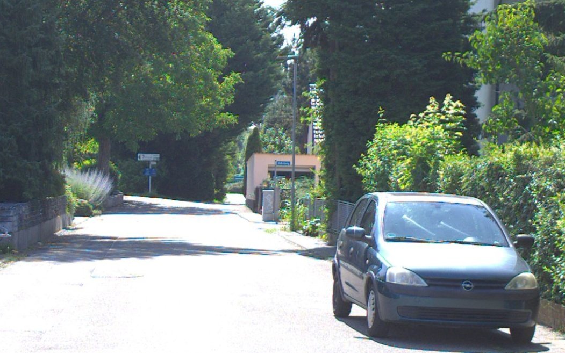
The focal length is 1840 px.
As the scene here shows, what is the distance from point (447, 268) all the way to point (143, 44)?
26.5 m

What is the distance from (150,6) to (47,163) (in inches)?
300

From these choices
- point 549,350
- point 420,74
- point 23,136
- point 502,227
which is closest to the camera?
point 549,350

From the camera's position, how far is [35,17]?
39668 millimetres

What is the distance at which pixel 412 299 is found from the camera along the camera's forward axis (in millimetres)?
17363

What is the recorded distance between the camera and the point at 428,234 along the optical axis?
20.4m

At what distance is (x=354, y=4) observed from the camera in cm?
4311

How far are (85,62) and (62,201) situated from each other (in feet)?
11.2

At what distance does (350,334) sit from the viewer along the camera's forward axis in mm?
17927

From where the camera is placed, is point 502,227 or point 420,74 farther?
point 420,74

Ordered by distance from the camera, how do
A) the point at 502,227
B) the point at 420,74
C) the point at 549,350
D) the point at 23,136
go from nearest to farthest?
the point at 549,350
the point at 502,227
the point at 23,136
the point at 420,74

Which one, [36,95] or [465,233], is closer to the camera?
[465,233]

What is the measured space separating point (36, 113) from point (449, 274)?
77.4 feet

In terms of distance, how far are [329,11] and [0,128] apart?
30.4 ft

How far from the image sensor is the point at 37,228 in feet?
119

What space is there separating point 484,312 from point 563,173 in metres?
3.46

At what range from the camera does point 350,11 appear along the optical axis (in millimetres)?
44215

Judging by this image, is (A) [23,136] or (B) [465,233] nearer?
(B) [465,233]

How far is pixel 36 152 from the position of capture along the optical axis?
3950cm

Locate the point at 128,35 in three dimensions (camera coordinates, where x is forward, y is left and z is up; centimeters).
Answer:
(4300, 360, 327)

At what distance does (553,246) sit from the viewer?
2067cm

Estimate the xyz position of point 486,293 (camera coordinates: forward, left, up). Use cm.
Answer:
(1739, -191, -109)

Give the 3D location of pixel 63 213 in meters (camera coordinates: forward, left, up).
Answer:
(45.25, 5.40, -0.91)
